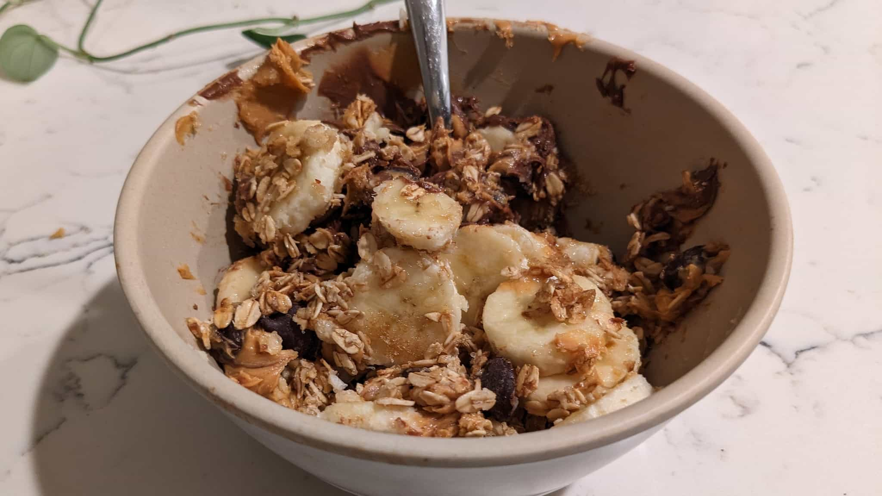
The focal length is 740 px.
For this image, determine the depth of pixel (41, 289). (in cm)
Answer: approximately 26 cm
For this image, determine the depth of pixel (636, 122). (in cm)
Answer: approximately 23 cm
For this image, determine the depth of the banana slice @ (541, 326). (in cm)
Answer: approximately 19 cm
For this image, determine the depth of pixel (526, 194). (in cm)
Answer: approximately 24 cm
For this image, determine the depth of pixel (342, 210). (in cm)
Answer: approximately 22 cm
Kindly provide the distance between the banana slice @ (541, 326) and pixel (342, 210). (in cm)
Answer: approximately 7 cm
